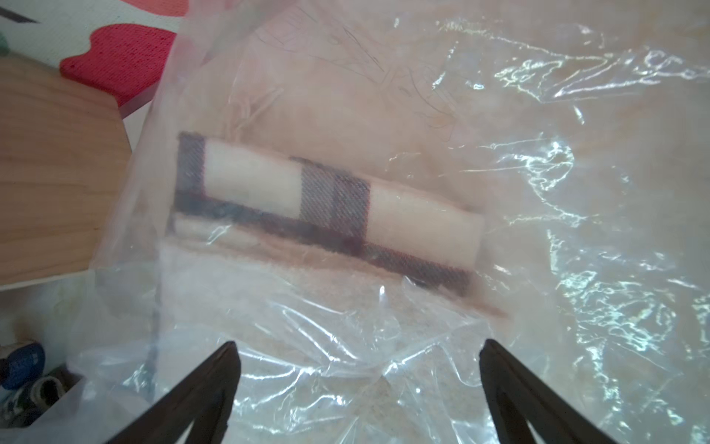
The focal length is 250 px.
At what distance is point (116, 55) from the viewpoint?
26.7 centimetres

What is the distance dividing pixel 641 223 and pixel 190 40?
425 mm

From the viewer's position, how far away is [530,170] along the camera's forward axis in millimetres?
178

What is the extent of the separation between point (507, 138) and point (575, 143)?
0.136 ft

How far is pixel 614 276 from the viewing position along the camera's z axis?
0.160 meters

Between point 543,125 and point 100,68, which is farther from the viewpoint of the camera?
point 100,68

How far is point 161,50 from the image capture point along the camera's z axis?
0.276m

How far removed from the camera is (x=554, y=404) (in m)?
0.066

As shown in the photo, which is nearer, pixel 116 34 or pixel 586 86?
pixel 586 86

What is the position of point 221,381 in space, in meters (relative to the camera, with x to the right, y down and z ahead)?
(-0.045, 0.051, 0.084)

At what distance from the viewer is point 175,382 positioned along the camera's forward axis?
251mm

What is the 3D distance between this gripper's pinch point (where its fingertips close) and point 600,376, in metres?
0.178

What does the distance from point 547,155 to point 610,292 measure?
90mm

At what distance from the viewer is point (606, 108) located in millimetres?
164

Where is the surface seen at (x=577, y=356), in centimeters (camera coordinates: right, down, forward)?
(14.8, 8.5, 16.4)

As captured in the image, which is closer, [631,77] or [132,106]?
[631,77]

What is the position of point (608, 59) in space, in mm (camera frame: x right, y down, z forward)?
(168, -97, 164)

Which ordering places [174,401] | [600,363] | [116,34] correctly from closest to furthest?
[174,401] < [600,363] < [116,34]

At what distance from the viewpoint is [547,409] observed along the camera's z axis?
6.5cm

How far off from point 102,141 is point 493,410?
1.343ft

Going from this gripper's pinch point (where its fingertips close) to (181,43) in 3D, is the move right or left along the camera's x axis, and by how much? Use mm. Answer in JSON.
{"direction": "left", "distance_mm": 193}

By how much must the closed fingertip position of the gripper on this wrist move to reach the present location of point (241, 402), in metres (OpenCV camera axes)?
(-0.091, 0.087, 0.104)

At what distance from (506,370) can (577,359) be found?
13.8 centimetres

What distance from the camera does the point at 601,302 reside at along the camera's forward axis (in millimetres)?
157

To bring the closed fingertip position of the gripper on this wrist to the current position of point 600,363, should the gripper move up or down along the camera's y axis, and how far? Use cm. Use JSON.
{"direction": "down", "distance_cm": 3.7}

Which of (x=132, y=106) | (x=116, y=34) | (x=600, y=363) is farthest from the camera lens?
(x=132, y=106)
